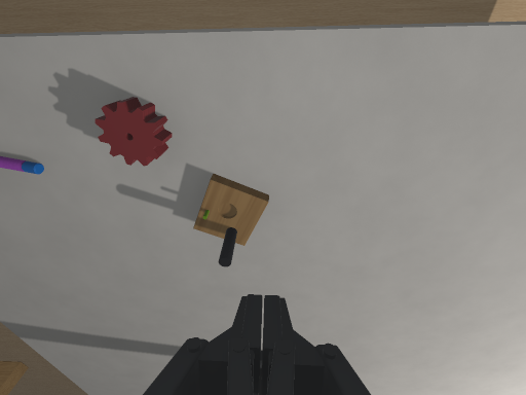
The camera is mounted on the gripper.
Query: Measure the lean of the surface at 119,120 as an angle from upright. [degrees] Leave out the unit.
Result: 90
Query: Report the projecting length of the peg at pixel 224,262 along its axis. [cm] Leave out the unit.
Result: 4
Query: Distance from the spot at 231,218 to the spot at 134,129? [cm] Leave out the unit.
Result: 12
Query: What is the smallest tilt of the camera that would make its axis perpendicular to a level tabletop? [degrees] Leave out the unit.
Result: 33
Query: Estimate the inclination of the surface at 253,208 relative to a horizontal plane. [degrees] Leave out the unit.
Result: 0
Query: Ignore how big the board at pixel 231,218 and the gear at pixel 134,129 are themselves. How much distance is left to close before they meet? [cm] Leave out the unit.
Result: 5
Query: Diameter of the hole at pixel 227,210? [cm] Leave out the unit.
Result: 2
